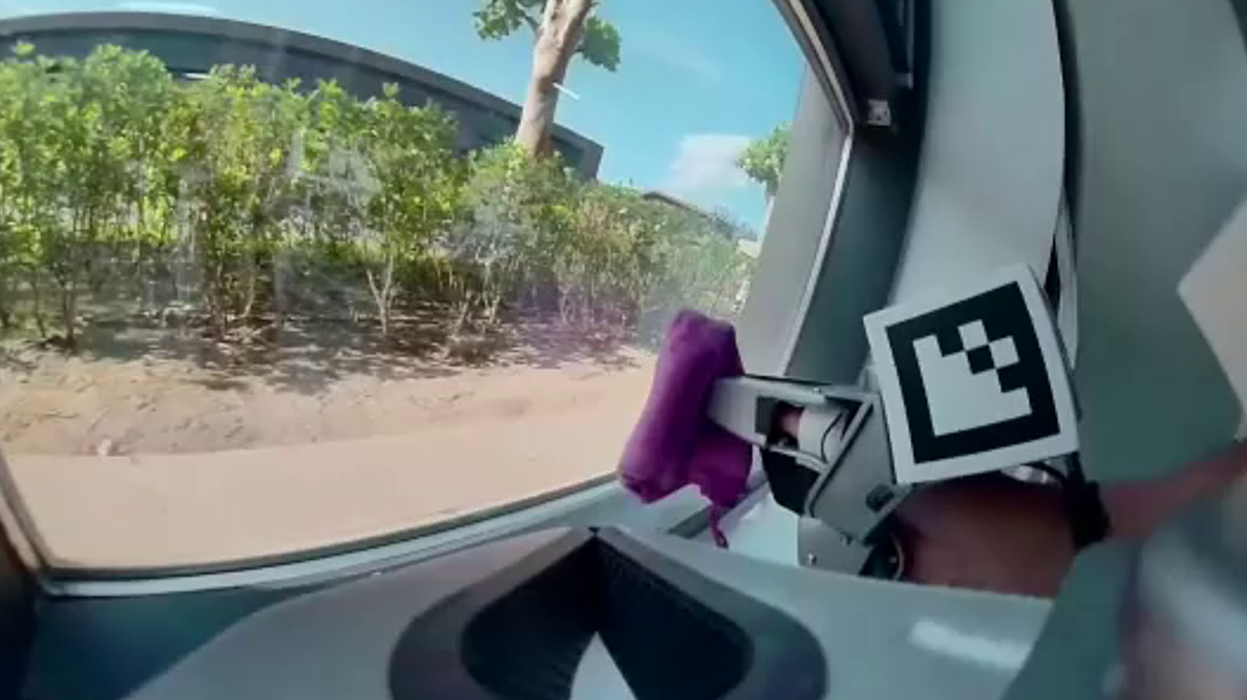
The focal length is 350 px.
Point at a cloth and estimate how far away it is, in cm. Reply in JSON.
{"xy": [680, 412], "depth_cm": 21.5}
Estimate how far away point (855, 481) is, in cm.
11.8
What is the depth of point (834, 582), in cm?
6.3
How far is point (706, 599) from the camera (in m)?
0.07
